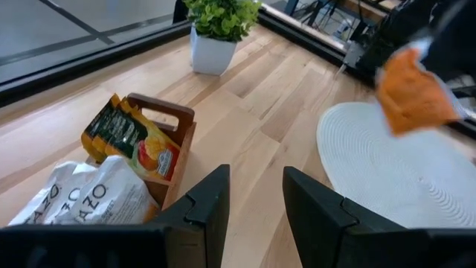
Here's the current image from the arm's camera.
The tray at <162, 126> sits on which side of the fingers, left or right?
A. right B. left
B.
In the approach direction, what's the distance between the fingertips and the tray at <162, 126>?
A. 10.1 cm B. 24.7 cm C. 15.8 cm
C.
